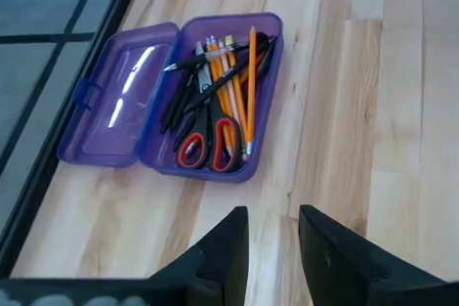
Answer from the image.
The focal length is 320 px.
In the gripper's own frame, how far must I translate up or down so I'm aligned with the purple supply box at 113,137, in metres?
Down: 0.052 metres.
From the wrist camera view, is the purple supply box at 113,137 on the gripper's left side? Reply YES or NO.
YES.
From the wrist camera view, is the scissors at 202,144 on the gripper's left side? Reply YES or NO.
YES.
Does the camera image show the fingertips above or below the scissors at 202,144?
Below.
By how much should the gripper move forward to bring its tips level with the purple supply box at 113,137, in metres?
About 0.309 metres.
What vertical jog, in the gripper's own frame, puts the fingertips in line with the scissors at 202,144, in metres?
Down: 0.046 metres.
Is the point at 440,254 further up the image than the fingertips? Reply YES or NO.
NO.
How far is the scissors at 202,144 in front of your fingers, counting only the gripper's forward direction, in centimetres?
About 25.5 centimetres.
